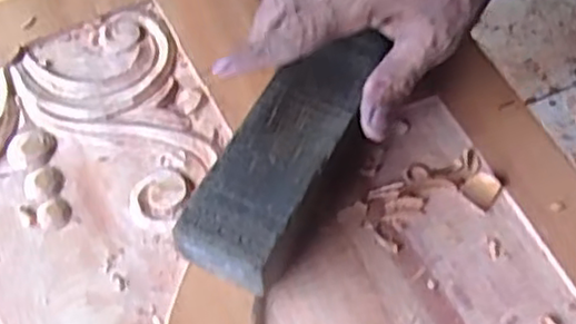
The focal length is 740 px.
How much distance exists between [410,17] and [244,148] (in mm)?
117

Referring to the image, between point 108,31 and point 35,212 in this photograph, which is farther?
point 108,31

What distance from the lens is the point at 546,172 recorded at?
443 mm

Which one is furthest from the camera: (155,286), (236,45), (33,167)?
(236,45)

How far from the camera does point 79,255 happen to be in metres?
0.43

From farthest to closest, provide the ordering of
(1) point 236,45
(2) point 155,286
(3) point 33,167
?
(1) point 236,45
(3) point 33,167
(2) point 155,286

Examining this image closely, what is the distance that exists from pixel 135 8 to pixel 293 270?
22.8 cm

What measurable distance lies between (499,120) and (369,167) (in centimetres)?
8.8

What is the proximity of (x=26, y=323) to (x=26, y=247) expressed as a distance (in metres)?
0.05

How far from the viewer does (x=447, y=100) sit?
1.547ft

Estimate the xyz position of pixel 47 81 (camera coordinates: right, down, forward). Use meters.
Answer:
(-0.161, -0.054, 0.495)

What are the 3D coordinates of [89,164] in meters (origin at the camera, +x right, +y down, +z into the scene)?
(-0.124, 0.001, 0.464)

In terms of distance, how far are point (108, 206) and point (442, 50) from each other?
21.7 cm

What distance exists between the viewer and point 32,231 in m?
0.44

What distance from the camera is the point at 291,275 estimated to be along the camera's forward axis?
0.42 meters

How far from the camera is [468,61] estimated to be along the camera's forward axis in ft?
1.56

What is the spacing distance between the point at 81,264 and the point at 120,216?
36 mm

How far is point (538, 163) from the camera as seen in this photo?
17.58 inches

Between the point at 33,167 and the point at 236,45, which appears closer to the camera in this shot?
the point at 33,167

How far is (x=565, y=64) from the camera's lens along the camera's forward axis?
160.9cm

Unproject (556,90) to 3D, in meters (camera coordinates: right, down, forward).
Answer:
(0.570, -0.151, 1.575)

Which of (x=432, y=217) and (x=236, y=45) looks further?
(x=236, y=45)

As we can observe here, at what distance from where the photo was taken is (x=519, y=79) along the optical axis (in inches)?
62.90
